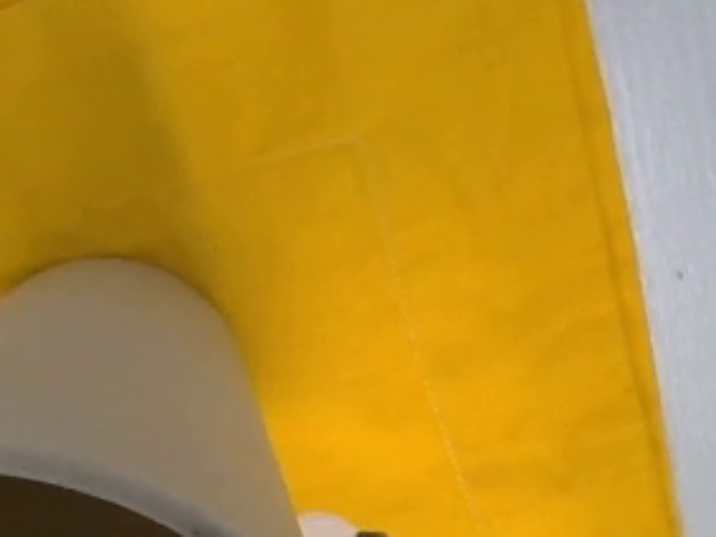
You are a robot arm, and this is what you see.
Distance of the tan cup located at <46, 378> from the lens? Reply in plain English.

Looking through the camera, the tan cup located at <46, 378> is about 12.4 cm away.

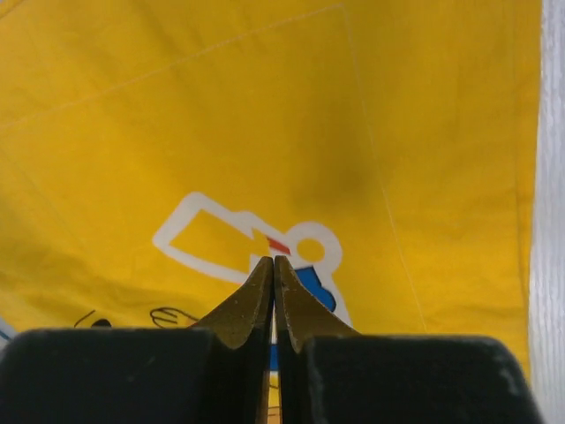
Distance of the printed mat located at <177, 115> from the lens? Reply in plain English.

Looking through the camera, the printed mat located at <177, 115> is about 15.2 cm away.

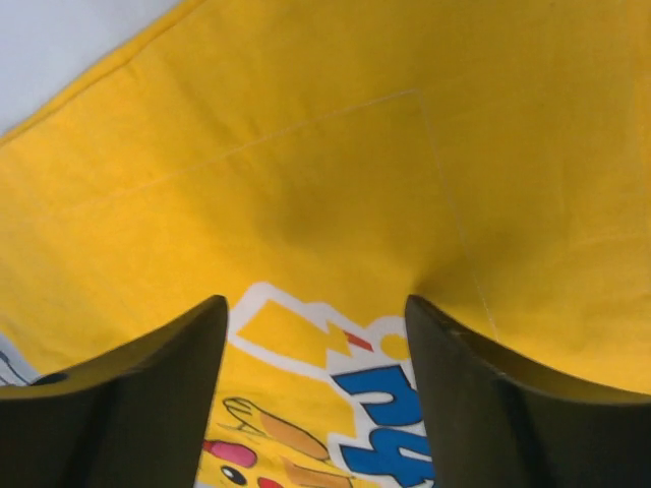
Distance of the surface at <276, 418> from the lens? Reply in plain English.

Looking through the camera, the surface at <276, 418> is about 25.9 cm away.

